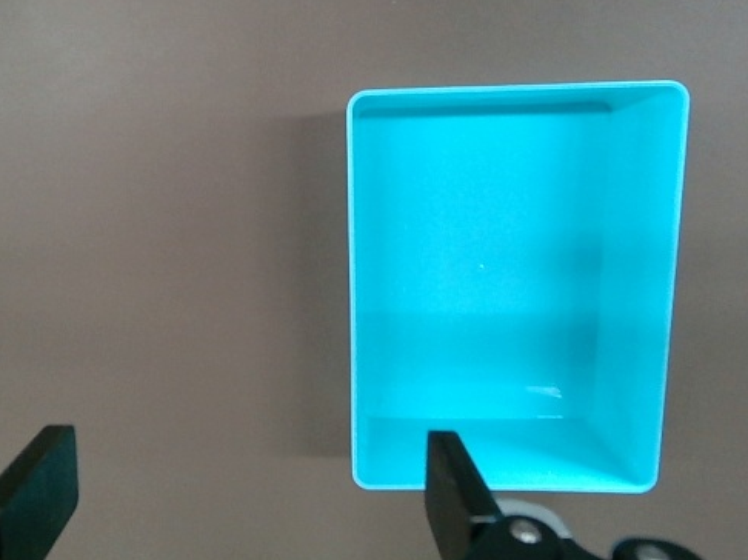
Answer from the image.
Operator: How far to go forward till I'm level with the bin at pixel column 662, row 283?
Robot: That'd be 0.295 m.
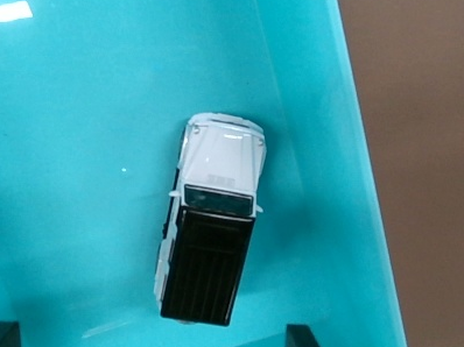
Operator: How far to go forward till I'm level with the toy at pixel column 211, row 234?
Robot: That'd be 0.098 m.
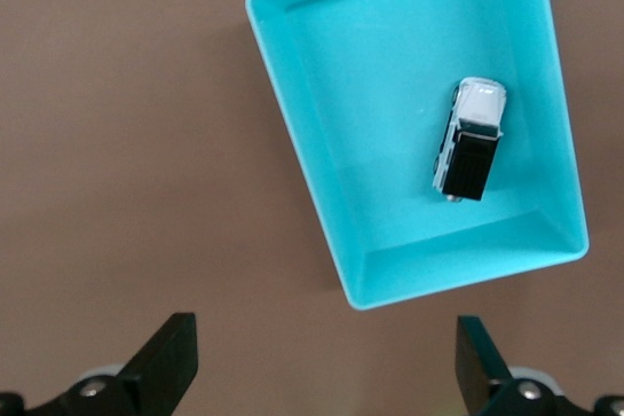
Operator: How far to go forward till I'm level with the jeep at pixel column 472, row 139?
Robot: That'd be 0.291 m.
